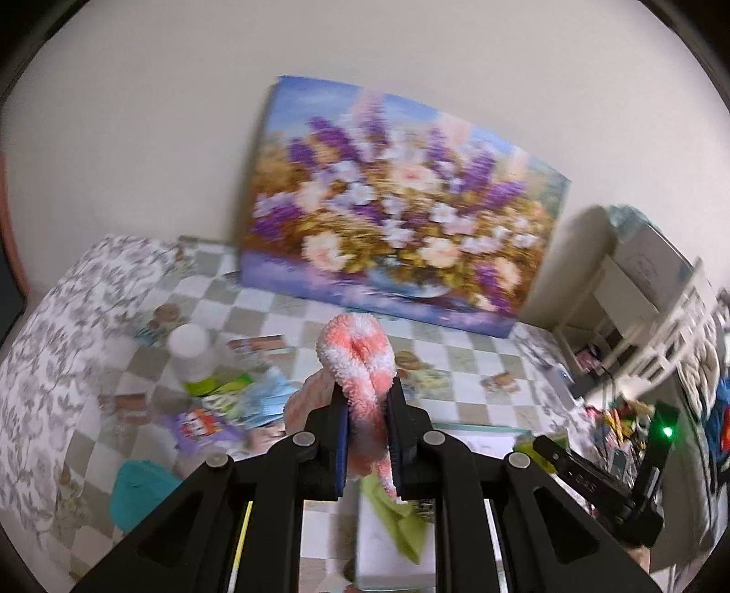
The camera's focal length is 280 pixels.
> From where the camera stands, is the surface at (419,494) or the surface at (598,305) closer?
The surface at (419,494).
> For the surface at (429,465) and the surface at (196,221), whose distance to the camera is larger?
The surface at (196,221).
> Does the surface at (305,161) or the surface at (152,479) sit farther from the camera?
The surface at (305,161).
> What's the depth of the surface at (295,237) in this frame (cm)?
46.8 centimetres.
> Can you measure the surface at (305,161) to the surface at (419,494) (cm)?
47.2 centimetres.
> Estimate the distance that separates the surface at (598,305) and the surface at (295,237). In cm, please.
94.9 centimetres.
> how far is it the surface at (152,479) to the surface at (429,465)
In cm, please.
26.2 centimetres.
